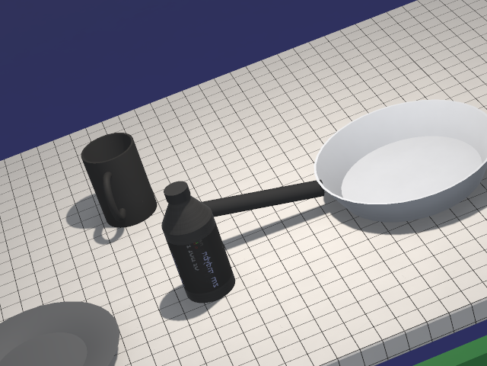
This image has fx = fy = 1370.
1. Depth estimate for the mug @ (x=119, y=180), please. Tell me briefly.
The range from the camera to the mug @ (x=119, y=180) is 6.0 feet.
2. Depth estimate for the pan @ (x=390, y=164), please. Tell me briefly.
The range from the camera to the pan @ (x=390, y=164) is 6.0 feet.
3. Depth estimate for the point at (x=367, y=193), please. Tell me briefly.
The range from the camera to the point at (x=367, y=193) is 5.8 feet.
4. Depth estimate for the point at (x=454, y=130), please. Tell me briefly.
The range from the camera to the point at (x=454, y=130) is 6.0 feet.
